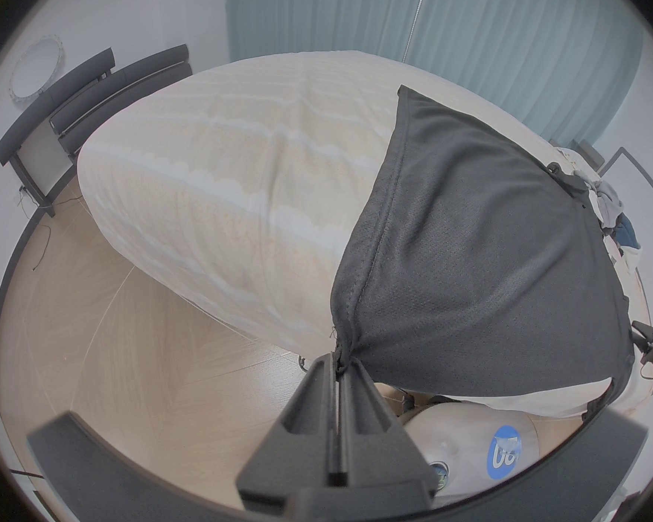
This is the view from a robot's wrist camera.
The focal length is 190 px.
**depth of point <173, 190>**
Estimated at 12.1 centimetres.

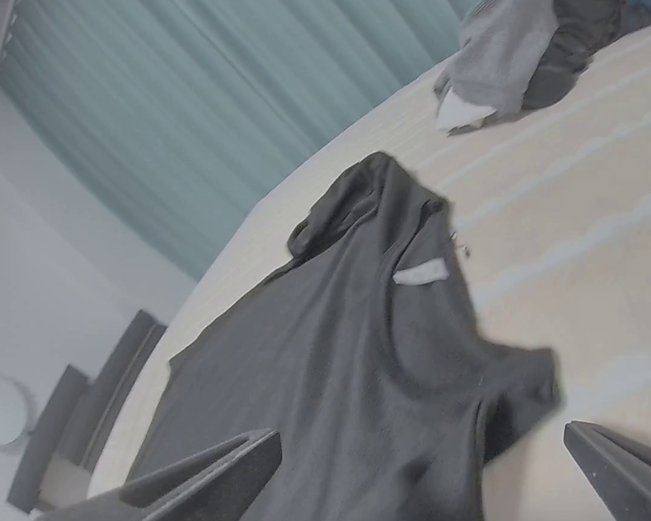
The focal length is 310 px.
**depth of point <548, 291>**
Estimated at 12.5 centimetres.

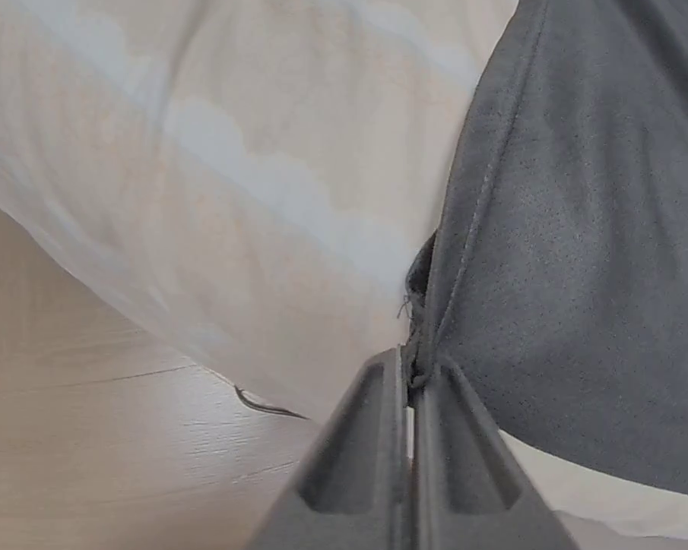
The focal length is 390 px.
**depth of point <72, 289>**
Estimated at 48.0 centimetres.

